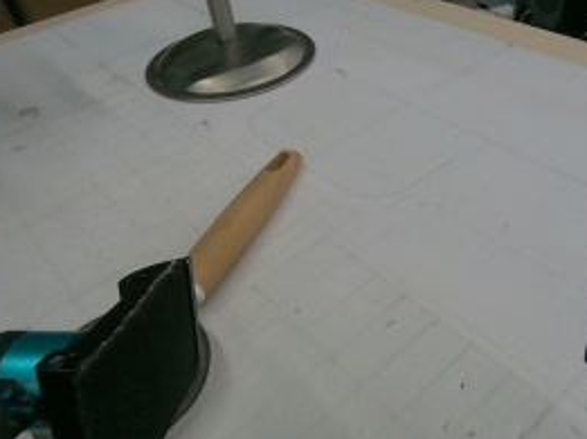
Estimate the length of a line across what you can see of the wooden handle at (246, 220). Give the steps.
Real size ≈ 1.9 cm
Edges: (228, 207), (257, 229)
Size in pixels = √((257 - 228)² + (229 - 207)²) = 36 px
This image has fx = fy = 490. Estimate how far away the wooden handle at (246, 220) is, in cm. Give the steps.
Depth = focal length · real size / size in pixels = 490 · 1.9 / 36 = 25.9 cm
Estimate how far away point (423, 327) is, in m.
0.217
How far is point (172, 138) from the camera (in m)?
0.346
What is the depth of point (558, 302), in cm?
22.0
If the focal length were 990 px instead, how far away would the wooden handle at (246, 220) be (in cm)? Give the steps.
Depth = focal length · real size / size in pixels = 990 · 1.9 / 36 = 52.2 cm
